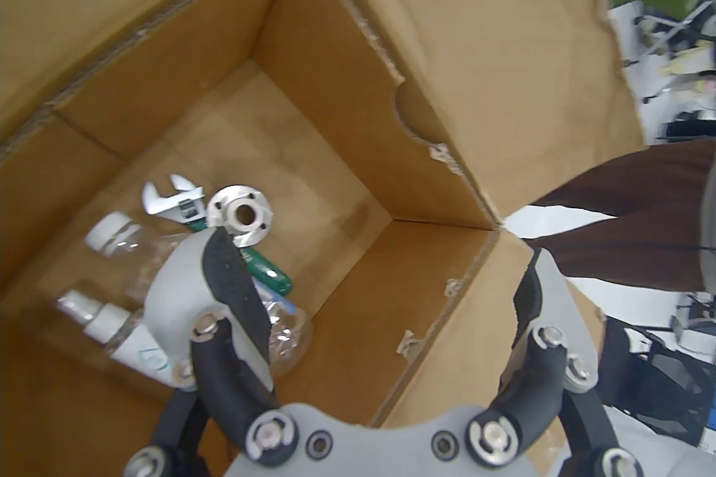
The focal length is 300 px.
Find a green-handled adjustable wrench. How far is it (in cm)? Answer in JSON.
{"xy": [185, 207], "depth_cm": 24.4}
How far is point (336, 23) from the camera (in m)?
0.177
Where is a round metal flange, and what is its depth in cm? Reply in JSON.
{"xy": [237, 207], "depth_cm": 24.9}
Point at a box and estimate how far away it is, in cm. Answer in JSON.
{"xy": [405, 76], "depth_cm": 18.3}
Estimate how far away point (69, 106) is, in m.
0.117
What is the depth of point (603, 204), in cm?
85.4
